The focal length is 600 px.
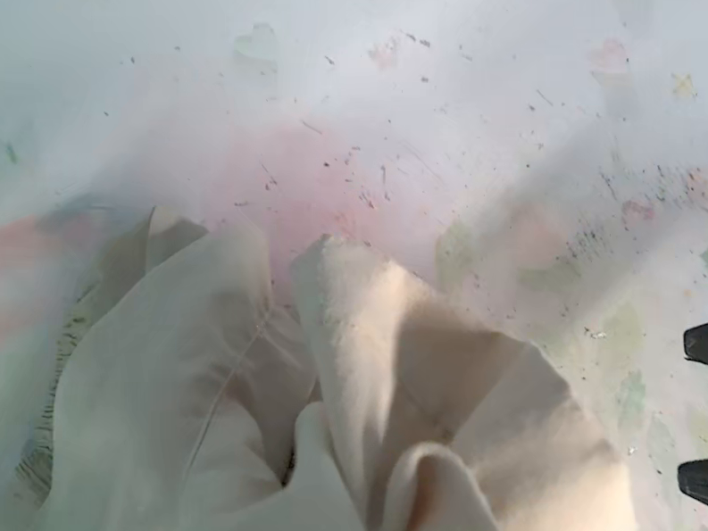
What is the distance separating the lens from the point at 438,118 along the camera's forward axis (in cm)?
48.4

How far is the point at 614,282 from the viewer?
1.520 feet

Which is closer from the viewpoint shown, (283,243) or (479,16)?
(283,243)

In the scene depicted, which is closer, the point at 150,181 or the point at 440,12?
the point at 150,181

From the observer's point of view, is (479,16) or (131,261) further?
(479,16)

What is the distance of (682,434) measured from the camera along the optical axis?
1.437 ft

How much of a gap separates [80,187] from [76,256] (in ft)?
0.158

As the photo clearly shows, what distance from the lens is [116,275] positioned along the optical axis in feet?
1.408

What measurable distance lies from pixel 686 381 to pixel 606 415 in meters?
0.070

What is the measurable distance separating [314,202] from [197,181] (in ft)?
0.287

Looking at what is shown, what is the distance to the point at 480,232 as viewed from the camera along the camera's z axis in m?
0.462

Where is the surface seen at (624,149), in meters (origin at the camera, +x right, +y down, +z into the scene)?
(0.229, -0.091, 0.494)

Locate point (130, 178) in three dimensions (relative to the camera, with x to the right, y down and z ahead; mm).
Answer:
(-163, -59, 448)

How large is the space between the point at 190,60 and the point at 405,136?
0.179 meters

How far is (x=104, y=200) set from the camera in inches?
17.40

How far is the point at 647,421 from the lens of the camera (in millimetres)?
439

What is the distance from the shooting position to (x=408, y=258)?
45.1 centimetres

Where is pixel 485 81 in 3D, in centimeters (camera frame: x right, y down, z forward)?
(11.1, -14.4, 49.6)

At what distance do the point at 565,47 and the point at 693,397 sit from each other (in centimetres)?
29.0

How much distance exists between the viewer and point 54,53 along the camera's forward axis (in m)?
0.467

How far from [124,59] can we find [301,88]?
0.450 feet
